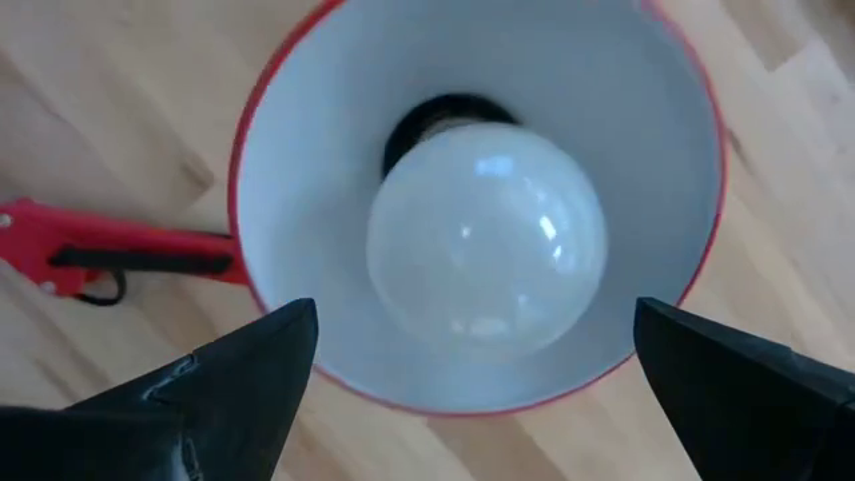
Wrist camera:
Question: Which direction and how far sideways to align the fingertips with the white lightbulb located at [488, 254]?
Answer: 0.2cm right

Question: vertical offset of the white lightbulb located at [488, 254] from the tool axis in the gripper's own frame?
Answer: 1.8cm up

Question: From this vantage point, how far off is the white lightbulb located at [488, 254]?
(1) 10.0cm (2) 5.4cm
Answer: (1)

